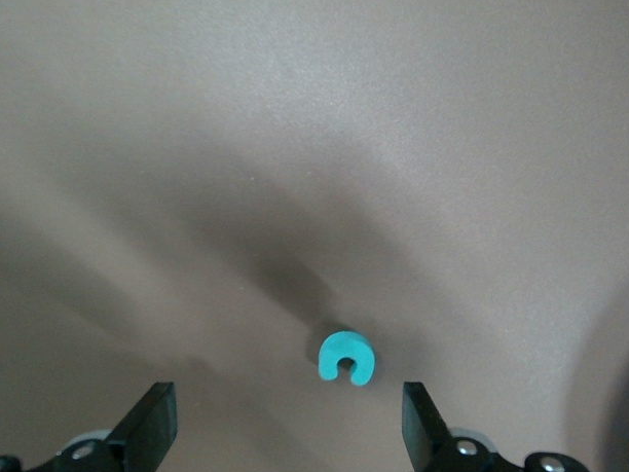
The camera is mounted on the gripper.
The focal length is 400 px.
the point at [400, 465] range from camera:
20 centimeters
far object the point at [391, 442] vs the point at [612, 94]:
The point at [391, 442]
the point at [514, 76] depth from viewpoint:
16 centimeters
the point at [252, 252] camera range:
17 centimeters
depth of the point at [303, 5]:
15 centimeters
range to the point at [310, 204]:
17 centimeters
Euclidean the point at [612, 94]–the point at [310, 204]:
13 centimeters
